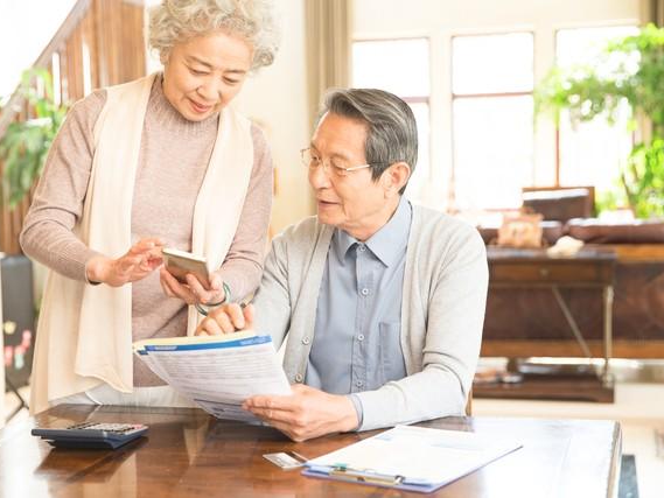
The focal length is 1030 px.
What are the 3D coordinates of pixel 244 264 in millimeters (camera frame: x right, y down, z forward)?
(-182, 32, 2148)

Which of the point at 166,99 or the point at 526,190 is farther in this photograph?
the point at 526,190

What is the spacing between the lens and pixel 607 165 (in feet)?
35.3

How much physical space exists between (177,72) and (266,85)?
937 cm

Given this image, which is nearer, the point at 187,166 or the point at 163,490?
the point at 163,490

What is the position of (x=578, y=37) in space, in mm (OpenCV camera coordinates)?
(2572, -2207, 10776)

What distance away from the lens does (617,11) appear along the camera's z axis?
10.5 meters

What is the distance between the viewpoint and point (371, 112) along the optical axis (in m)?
2.06

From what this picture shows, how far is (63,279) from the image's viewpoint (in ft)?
7.10

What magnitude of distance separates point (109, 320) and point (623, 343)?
4555mm

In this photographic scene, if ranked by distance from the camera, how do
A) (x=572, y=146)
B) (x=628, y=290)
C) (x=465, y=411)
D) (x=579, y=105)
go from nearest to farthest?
(x=465, y=411)
(x=628, y=290)
(x=579, y=105)
(x=572, y=146)

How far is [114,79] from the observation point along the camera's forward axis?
28.5ft

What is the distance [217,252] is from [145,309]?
198 mm

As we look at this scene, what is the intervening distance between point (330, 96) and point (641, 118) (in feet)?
29.0

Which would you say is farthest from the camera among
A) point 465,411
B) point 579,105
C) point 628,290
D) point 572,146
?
point 572,146

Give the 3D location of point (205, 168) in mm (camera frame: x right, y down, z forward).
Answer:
(-268, -171, 2192)

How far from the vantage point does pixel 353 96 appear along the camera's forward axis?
2070 millimetres

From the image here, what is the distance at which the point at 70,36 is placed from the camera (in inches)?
305

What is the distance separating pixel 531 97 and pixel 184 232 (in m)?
9.35

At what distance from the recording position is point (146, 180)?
214cm

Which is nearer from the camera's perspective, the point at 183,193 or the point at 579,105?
the point at 183,193

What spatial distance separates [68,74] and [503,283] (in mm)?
3686

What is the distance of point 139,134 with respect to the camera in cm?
214
